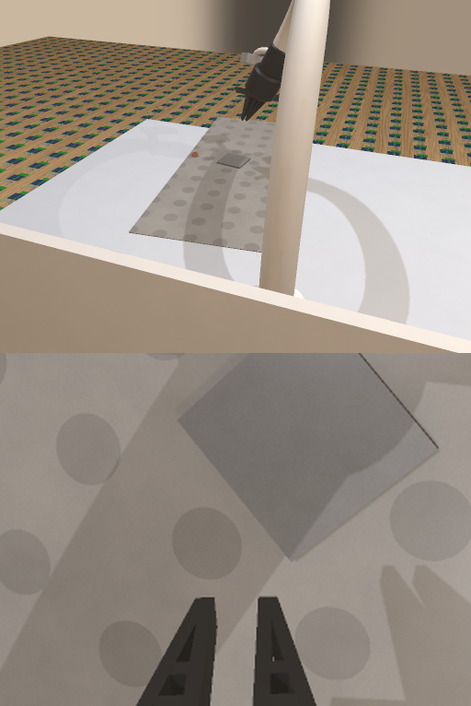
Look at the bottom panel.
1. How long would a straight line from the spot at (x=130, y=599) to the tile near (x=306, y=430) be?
9.8 cm
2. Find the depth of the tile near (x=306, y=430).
22.5 cm
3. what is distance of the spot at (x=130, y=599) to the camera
27.0 cm
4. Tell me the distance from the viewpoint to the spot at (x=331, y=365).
21.7 cm
